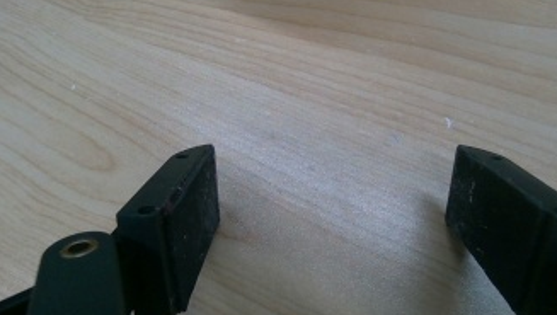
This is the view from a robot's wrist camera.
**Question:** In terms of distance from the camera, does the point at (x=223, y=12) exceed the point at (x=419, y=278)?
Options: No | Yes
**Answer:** Yes

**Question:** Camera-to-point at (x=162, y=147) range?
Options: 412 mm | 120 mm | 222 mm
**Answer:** 120 mm

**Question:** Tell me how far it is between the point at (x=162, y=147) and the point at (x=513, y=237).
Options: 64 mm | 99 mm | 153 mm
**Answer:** 99 mm

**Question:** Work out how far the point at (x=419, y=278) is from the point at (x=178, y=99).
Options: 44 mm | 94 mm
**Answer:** 94 mm

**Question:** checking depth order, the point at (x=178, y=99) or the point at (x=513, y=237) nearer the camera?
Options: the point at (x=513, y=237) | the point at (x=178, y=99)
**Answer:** the point at (x=513, y=237)

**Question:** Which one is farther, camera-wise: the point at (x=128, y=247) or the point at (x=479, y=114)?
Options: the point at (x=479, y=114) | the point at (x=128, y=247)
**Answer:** the point at (x=479, y=114)

